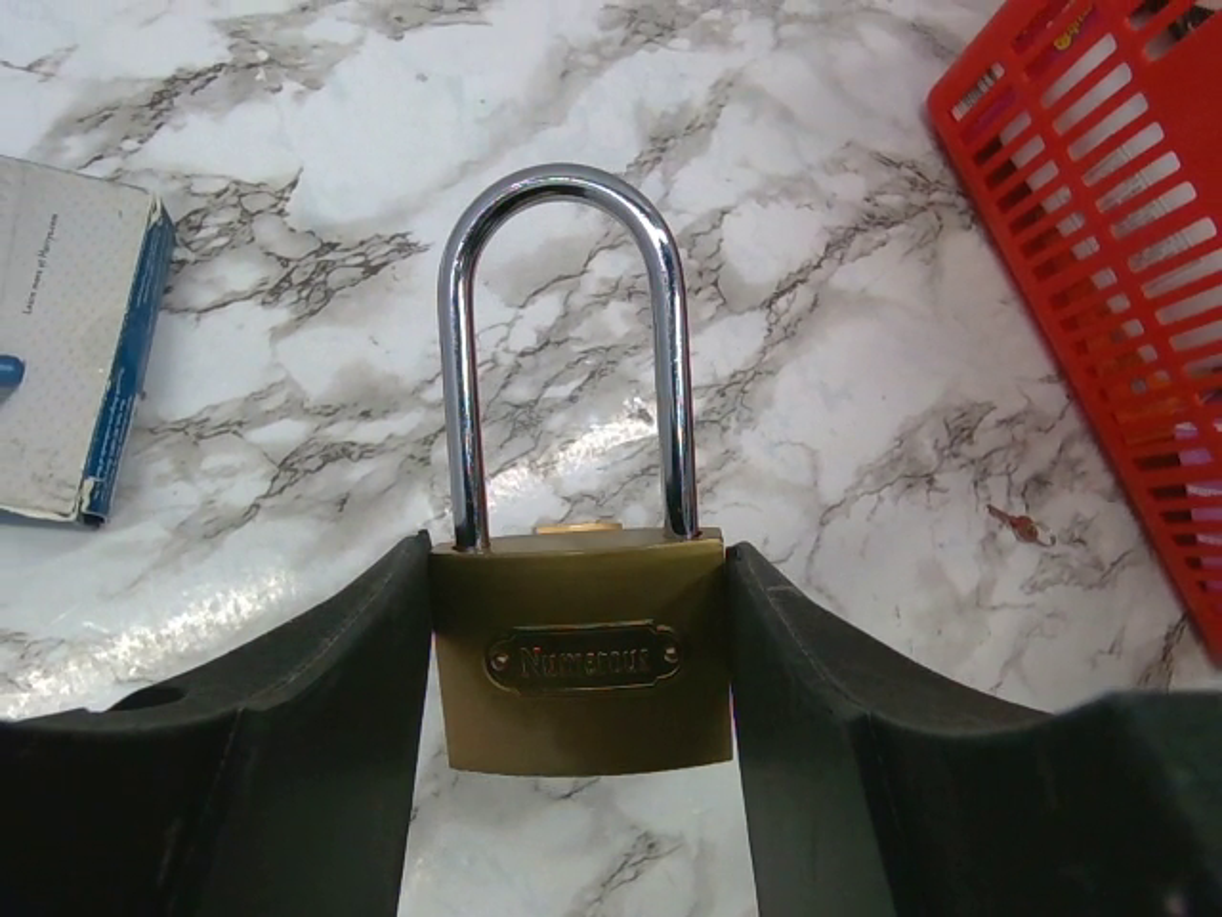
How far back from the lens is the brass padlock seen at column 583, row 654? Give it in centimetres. 13.7 centimetres
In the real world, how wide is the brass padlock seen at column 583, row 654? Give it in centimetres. 4.4 centimetres
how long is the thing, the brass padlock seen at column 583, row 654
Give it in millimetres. 112 millimetres
